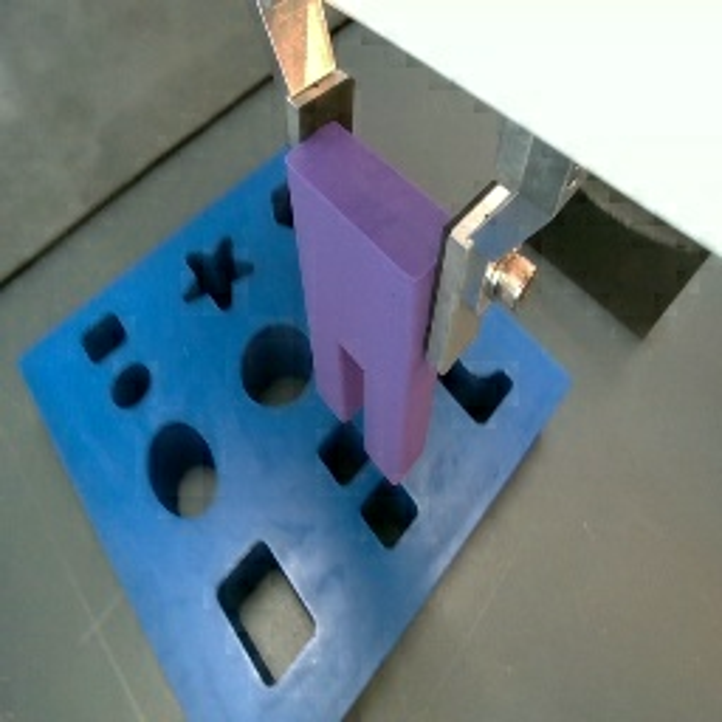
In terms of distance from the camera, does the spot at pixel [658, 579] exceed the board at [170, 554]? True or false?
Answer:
True.
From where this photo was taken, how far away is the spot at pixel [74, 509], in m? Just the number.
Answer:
0.271
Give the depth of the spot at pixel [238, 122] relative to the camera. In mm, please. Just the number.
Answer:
412
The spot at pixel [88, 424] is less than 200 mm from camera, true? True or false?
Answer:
False.
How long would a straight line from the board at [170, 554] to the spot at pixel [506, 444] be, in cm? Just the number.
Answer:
17.6
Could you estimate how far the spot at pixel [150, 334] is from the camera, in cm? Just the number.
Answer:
26.2
